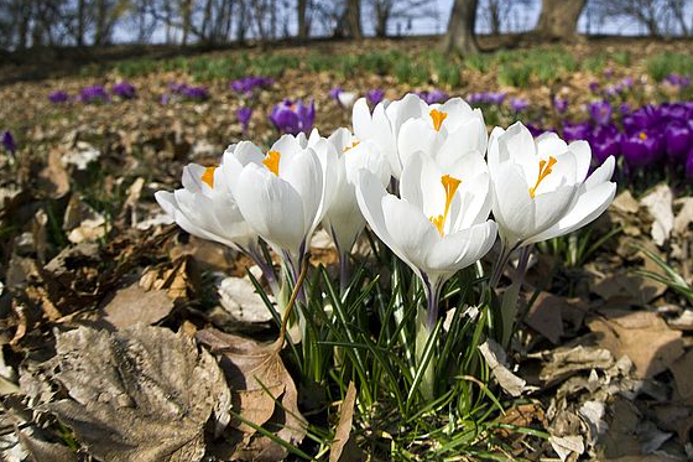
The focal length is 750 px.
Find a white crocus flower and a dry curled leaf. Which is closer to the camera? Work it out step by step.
White crocus flower: pixel (432, 218), depth ≈ 26.0 cm
Dry curled leaf: pixel (139, 396), depth ≈ 29.3 cm
Depths: 26.0 < 29.3
Answer: white crocus flower
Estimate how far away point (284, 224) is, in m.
0.26
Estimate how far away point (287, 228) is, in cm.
26.0
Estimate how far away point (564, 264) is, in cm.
45.5
